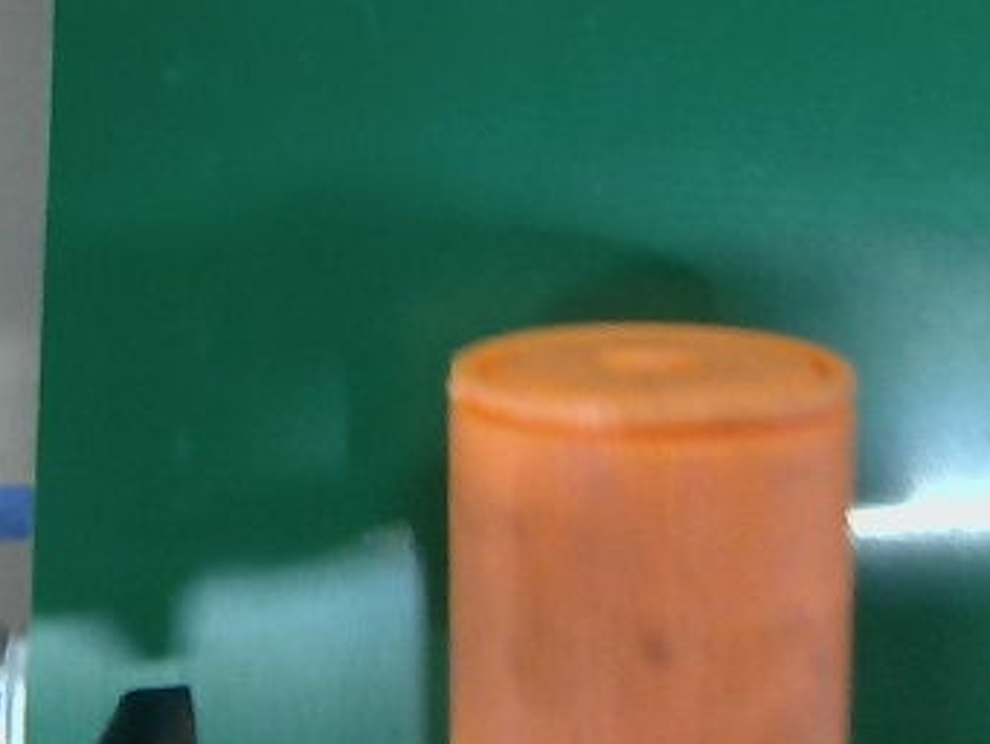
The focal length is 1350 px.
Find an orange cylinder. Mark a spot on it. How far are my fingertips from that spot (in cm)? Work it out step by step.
Where the fingertips would meet: pixel (597, 712), depth ≈ 16.0 cm
Orange cylinder: pixel (648, 472), depth ≈ 13.9 cm
Forward = object depth - fingertip depth = 13.9 - 16.0 = -2.1 cm
Right of the fingertips ≈ 0.4 cm
Down from the fingertips ≈ -3.2 cm
Total distance = √(forward² + right² + down²) = √((-2.1)² + 0.4² + (-3.2)²) = 3.8 cm
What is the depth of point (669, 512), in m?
0.14
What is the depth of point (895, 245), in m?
0.17
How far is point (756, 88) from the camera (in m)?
0.17
